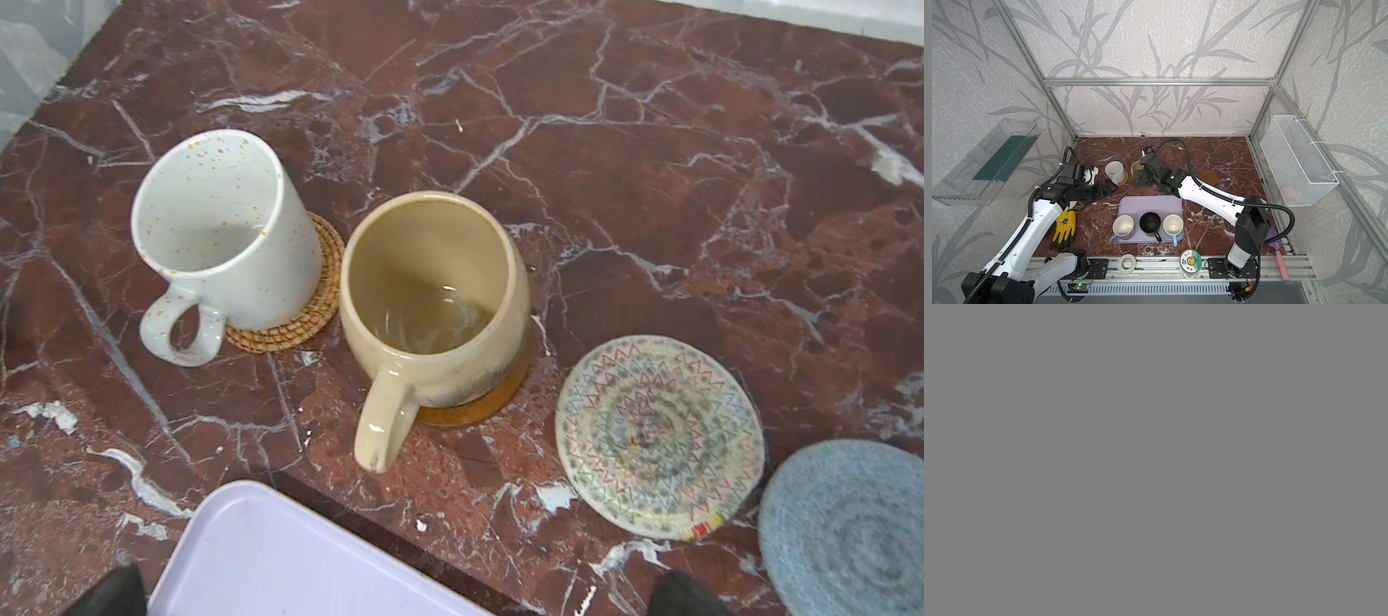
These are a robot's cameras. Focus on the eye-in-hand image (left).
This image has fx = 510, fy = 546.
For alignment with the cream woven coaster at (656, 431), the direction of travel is right.
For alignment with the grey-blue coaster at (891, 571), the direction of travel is right.
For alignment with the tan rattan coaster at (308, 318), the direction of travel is left.
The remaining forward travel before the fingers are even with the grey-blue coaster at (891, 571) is 4.2 in.
